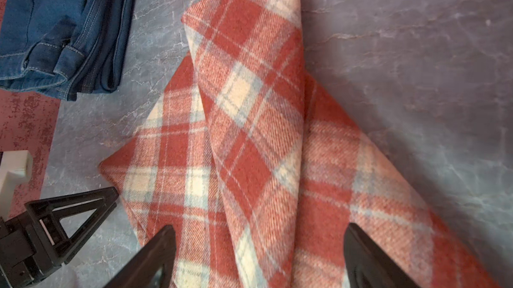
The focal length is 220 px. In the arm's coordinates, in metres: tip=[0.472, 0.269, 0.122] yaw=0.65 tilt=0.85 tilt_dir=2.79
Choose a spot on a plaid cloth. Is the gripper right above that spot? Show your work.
Plaid cloth: pixel (248, 163)
Going straight down, the gripper lands at: (312, 206)
Gap right in the picture ≈ -0.048 m
Gap up in the picture ≈ 0.031 m
Picture right, in the arm's axes = (cos(yaw), sin(yaw)) = (cos(0.65), sin(0.65)) = (0.796, 0.605)
Picture up, in the arm's axes = (-sin(yaw), cos(yaw)) = (-0.605, 0.796)
Move = gap right × picture right + gap up × picture up = -0.048 × (0.796, 0.605) + 0.031 × (-0.605, 0.796) = (-0.057, -0.004) m
New position = tip + move = (0.472, 0.269) + (-0.057, -0.004) = (0.415, 0.265) m
Length of the move = √((-0.057)² + (-0.004)²) = 0.057 m
Lined up (within 0.02 m)? 0.057 ≥ 0.02, so no
